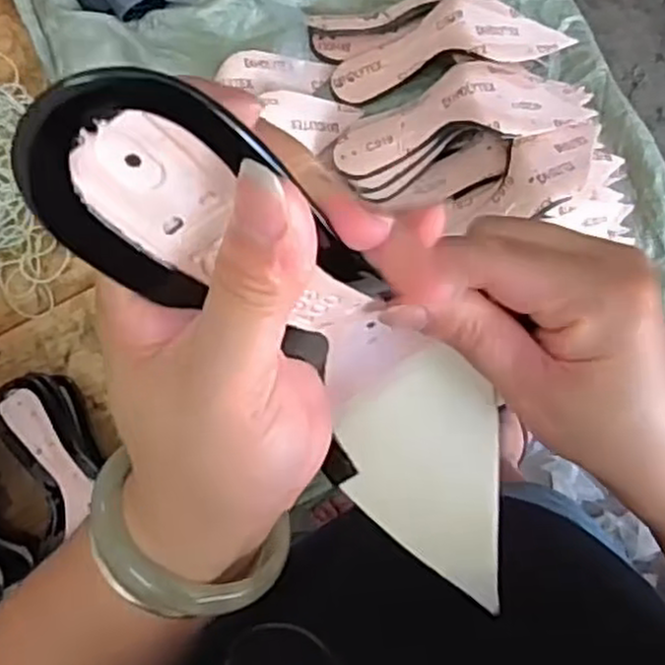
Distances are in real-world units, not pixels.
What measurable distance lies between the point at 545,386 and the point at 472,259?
47 mm

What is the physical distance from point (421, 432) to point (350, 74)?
0.562 metres

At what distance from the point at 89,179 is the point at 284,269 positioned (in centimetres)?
4.7

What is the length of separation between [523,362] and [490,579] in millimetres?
112

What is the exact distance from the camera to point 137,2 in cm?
76.7

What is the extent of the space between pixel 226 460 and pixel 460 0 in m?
0.638

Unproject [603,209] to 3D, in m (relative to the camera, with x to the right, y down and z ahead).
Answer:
(0.269, -0.122, 0.700)

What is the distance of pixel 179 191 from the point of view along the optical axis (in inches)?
7.15

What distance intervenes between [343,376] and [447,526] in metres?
0.076

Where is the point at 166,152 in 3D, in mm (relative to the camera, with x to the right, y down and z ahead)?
(-37, -41, 174)

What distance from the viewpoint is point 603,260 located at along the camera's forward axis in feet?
0.739

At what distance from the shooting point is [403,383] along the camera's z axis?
10.88 inches

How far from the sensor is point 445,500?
0.958 ft

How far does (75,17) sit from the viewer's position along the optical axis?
756mm

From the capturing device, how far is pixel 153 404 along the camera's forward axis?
0.198m

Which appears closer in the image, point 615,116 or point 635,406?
point 635,406

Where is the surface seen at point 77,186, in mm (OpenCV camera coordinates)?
(-56, -33, 174)

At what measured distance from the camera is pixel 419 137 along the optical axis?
697 millimetres

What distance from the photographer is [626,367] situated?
22.3 centimetres
